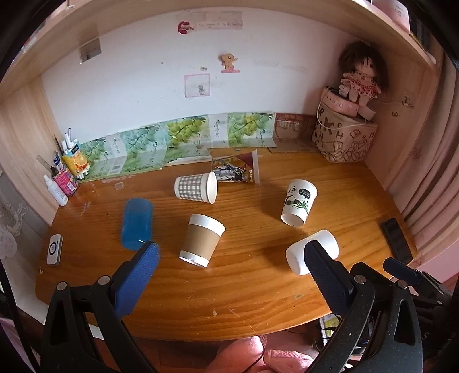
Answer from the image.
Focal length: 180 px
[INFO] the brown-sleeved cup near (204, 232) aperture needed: 55 mm
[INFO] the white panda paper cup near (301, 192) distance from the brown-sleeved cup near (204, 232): 211 mm
